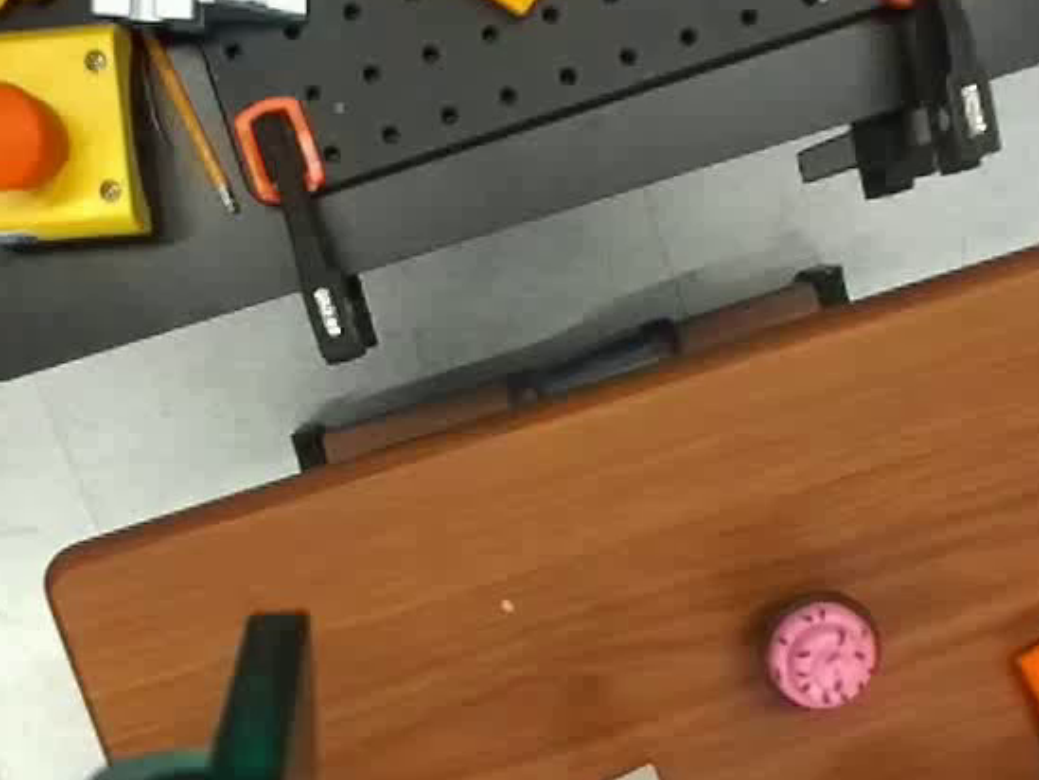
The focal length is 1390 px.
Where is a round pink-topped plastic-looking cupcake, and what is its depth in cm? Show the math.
Pixel: (824, 654)
Edge pixels: (763, 655), (879, 655)
Size in pixels = 879 - 763 = 116 px
True size: about 4.8 cm
Depth = focal length * true size / size in pixels = 1390 * 4.8 / 116 = 57.5 cm
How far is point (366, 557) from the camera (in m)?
0.604
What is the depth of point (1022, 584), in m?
0.608
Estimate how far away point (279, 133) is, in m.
0.574
